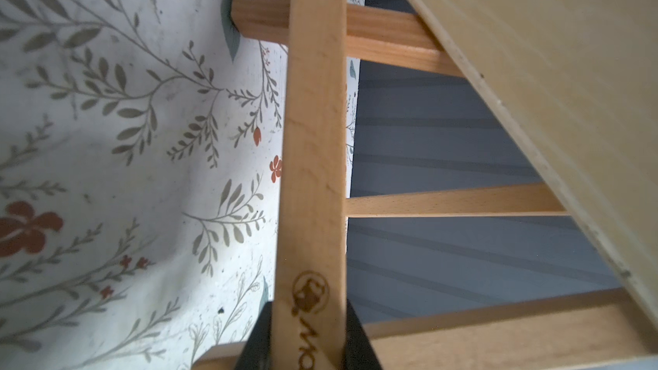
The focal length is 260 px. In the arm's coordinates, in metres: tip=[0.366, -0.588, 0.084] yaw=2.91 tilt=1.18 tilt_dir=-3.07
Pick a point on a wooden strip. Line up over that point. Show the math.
Wooden strip: pixel (579, 337)
Spot straight below the gripper: (181, 273)
Error right in the image: about 0.032 m
Error up in the image: about -0.005 m
Image right, in the arm's axes = (cos(yaw), sin(yaw)) = (cos(2.91), sin(2.91)) = (-0.973, 0.230)
Image up, in the arm's axes = (-sin(yaw), cos(yaw)) = (-0.230, -0.973)
Move = error right * image right + error up * image up = 0.032 * (-0.973, 0.230) + (-0.005) * (-0.230, -0.973) = (-0.030, 0.012) m
Goal = tip + move = (0.366, -0.588) + (-0.030, 0.012) = (0.336, -0.576) m
Length of the move = sqrt((-0.030)^2 + 0.012^2) = 0.032 m
Lined up before the move (within 0.02 m)? 0.032 >= 0.02, so no
